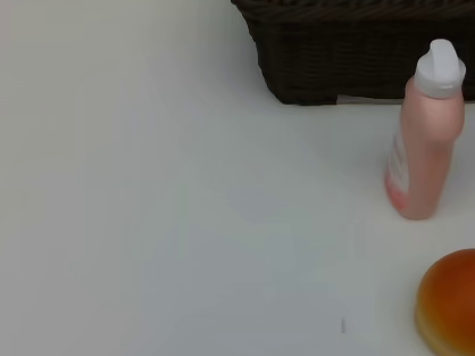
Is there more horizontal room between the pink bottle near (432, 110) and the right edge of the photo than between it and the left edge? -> no
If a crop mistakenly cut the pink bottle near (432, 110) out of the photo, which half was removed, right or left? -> right
